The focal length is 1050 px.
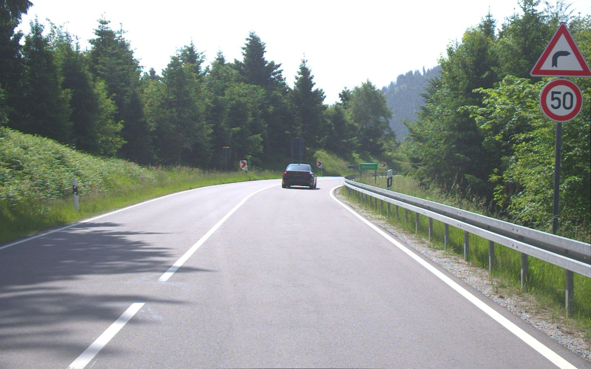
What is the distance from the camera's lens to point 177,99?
79902mm

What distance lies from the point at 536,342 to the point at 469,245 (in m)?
9.28

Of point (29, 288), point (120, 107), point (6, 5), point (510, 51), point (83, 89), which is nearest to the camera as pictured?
point (29, 288)

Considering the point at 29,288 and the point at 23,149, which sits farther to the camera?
the point at 23,149

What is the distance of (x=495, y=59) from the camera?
4894 centimetres

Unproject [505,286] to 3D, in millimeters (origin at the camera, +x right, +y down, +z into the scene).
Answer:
(2518, 1248, 12536)

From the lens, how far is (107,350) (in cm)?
826

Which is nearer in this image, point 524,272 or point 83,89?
point 524,272

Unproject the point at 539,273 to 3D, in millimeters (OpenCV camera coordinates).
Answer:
(2961, 1109, 12707)

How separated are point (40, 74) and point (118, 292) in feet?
143

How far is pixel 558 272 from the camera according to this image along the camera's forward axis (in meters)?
12.6

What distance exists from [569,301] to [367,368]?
439 centimetres

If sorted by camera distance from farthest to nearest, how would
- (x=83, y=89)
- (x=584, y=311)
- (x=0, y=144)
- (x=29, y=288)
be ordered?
(x=83, y=89)
(x=0, y=144)
(x=29, y=288)
(x=584, y=311)

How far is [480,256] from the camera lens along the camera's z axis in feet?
52.6

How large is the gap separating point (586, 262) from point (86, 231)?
14154 millimetres

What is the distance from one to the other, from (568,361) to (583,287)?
2.93m

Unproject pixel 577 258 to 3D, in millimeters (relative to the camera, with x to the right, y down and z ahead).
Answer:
(2823, 771, 10484)

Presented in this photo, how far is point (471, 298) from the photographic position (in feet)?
38.0

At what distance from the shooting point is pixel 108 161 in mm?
47842

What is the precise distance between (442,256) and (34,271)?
632 cm

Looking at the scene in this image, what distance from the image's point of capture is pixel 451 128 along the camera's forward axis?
4598cm

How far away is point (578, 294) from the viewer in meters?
10.6

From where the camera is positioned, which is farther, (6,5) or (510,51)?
(510,51)
